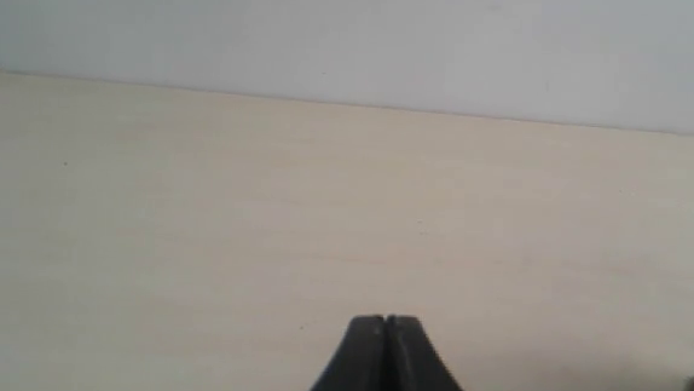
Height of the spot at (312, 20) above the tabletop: 9.1 cm
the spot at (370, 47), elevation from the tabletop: 6.8 cm
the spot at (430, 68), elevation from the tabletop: 5.0 cm
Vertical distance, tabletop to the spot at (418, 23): 10.0 cm
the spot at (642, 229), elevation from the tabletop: 0.0 cm
